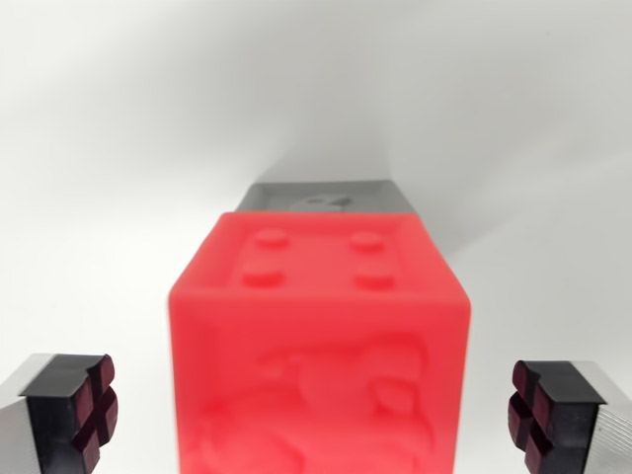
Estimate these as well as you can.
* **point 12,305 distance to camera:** 20.7 cm
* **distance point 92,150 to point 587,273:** 19.7 cm
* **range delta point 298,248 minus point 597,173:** -7.0 cm
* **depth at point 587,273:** 20.0 cm
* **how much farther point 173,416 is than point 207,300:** 12.8 cm
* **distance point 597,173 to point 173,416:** 20.1 cm
